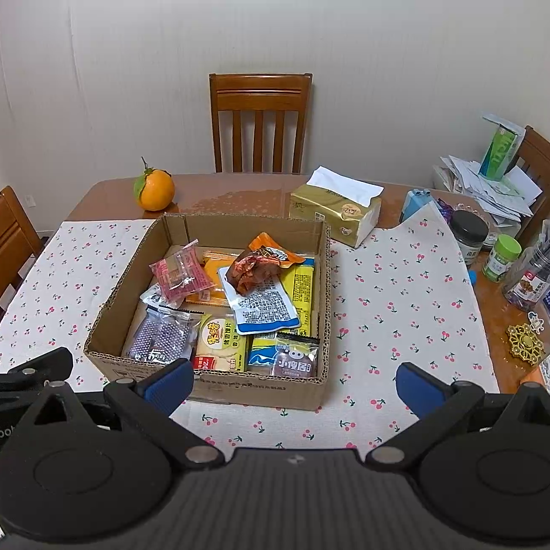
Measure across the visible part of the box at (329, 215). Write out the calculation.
Real span ≈ 15.1 cm
Endpoints: (289, 209), (376, 223)
Span in the image = sqrt((376 - 289)^2 + (223 - 209)^2) = 88 px
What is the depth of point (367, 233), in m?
0.523
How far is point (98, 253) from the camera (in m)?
0.473
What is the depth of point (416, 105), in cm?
106.4
